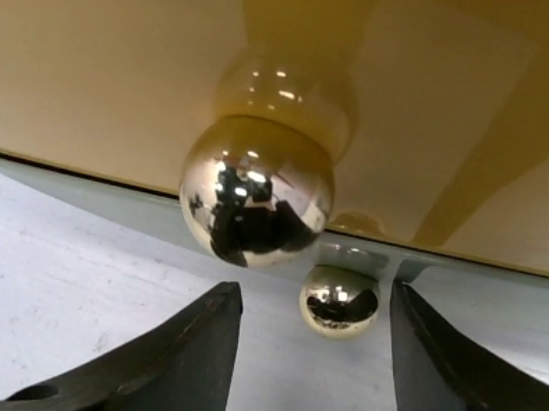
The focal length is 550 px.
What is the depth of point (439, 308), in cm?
20.3
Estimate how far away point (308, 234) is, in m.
0.077
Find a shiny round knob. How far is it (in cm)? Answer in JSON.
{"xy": [340, 298], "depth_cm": 14.5}
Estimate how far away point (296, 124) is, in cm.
7.3
